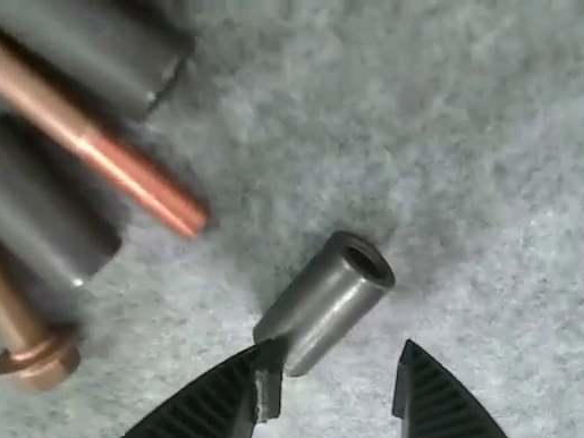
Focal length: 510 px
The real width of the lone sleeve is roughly 18 mm.
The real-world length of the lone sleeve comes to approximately 30 mm.
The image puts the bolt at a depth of 96 mm.
